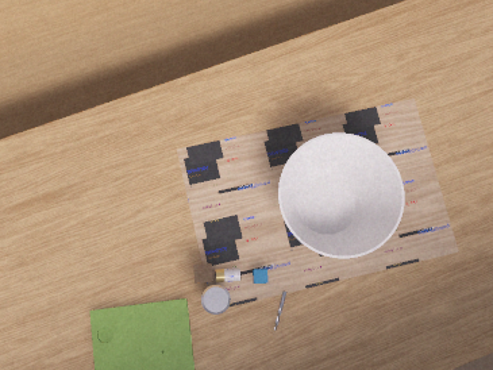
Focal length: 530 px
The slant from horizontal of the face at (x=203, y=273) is 0 degrees.
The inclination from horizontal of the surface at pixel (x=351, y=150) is 68 degrees.
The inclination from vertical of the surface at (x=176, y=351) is 90 degrees.
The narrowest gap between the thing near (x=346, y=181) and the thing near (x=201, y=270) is 17.7 centimetres.
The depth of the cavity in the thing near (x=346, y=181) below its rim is 12.7 centimetres.
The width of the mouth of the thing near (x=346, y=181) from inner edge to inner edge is 22.9 centimetres.
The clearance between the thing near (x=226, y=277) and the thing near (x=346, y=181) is 14.2 centimetres.
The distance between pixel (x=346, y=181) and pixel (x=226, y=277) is 32.4 centimetres.
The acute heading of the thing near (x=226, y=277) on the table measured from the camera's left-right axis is 4 degrees.
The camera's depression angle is 78 degrees.
